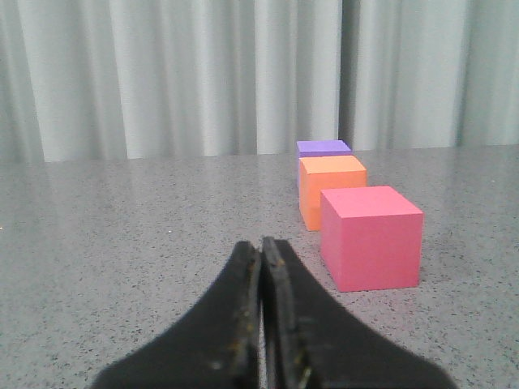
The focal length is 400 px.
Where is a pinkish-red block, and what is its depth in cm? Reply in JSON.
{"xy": [371, 227], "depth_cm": 28.3}
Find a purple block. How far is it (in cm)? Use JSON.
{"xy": [306, 147], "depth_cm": 49.2}
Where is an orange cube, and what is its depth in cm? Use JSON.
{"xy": [336, 172], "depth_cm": 38.3}
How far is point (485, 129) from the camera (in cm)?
74.6
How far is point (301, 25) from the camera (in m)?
0.683
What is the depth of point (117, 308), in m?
0.287
